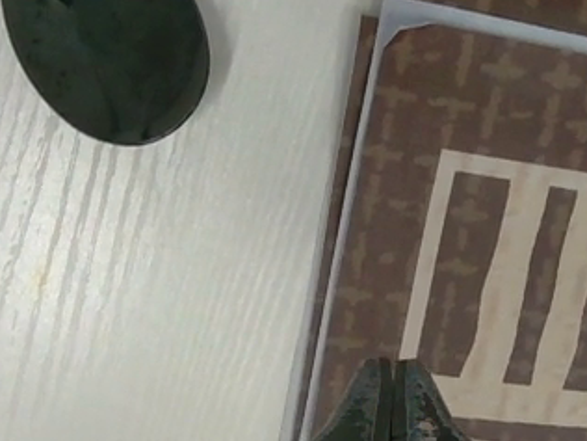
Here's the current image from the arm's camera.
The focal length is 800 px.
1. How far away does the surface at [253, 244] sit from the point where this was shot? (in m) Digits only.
0.205
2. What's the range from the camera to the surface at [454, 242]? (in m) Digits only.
0.203
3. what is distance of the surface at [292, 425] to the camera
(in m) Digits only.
0.217
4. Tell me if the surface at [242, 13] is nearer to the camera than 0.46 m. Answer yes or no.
Yes.
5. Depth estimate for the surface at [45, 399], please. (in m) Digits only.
0.214
